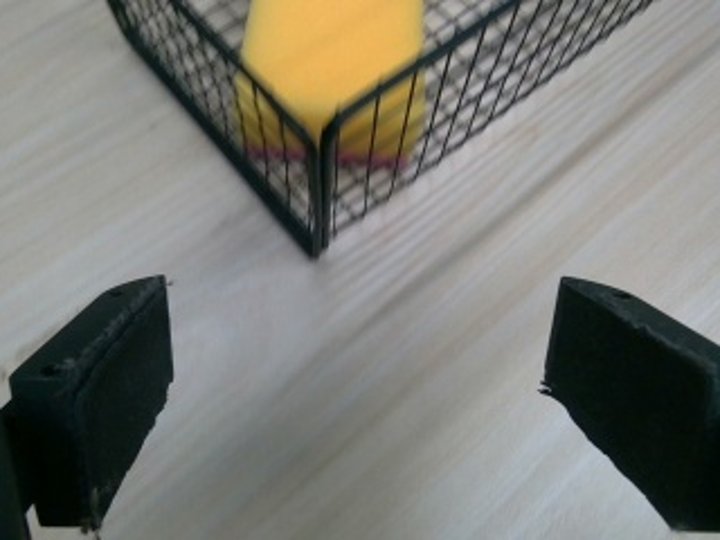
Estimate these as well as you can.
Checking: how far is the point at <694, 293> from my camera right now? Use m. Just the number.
0.193
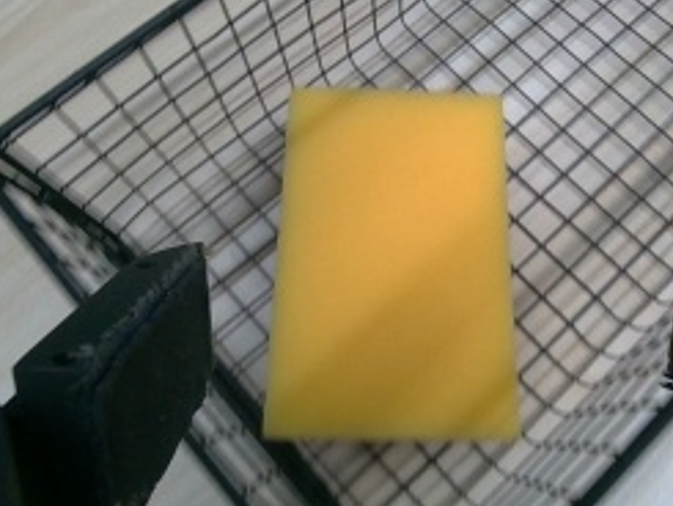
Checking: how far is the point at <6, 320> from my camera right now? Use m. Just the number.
0.213
